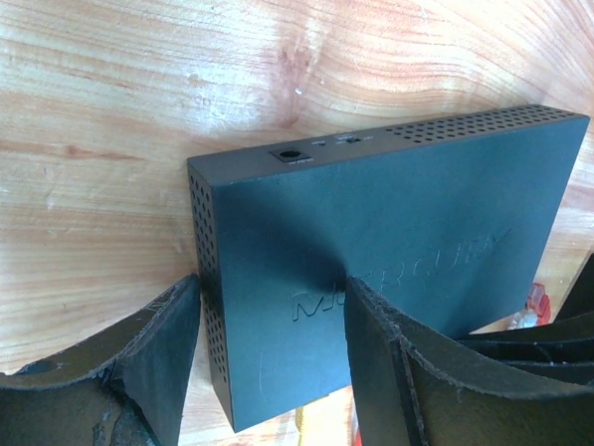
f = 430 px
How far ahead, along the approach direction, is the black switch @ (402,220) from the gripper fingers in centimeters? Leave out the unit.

1.7

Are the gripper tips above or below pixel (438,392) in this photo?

Above

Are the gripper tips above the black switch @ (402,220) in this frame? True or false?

False

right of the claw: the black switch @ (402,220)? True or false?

True

